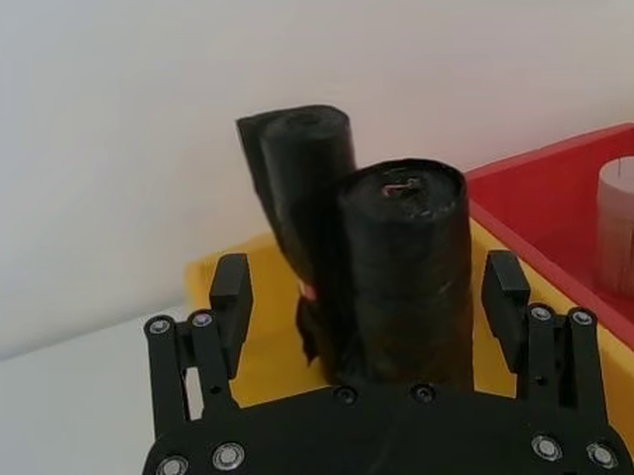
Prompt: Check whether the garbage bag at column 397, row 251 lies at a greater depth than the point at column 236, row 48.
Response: nope

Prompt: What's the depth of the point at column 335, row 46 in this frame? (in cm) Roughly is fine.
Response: 42 cm

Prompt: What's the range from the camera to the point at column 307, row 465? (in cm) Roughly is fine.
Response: 11 cm

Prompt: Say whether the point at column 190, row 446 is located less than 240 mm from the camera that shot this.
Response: yep

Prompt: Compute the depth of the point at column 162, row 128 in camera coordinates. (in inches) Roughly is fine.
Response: 17 in

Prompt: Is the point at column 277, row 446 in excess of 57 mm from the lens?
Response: yep

